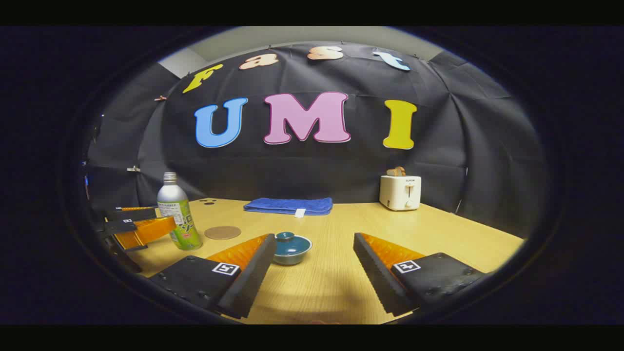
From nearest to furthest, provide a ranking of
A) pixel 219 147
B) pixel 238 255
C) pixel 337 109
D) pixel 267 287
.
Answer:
pixel 238 255 → pixel 267 287 → pixel 337 109 → pixel 219 147

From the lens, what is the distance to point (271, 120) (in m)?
0.549

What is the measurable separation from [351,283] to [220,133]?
0.792 m

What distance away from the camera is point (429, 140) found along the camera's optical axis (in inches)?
20.05

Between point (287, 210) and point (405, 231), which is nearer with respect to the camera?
point (405, 231)

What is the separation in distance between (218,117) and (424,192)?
112.8 centimetres

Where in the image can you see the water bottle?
(178, 212)

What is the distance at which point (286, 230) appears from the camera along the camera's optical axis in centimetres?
35.8

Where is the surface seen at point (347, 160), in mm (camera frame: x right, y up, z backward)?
(148, 130, -605)

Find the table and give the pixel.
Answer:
(439,229)

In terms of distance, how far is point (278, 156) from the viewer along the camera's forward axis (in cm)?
60.9

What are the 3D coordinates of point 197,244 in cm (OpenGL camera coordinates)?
(-22.7, -12.9, -19.5)

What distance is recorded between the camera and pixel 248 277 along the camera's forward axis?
63mm

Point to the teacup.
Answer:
(291, 248)

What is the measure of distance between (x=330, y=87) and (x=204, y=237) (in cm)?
74.6

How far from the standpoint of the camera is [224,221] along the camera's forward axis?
38.2 cm

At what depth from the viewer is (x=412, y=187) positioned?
45.5cm

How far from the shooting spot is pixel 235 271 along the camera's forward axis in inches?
2.48

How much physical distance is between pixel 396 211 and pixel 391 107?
20.41 inches

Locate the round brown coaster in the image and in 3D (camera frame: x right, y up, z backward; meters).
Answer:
(222, 232), at (-0.224, -0.128, -0.296)

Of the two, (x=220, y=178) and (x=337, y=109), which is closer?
(x=337, y=109)
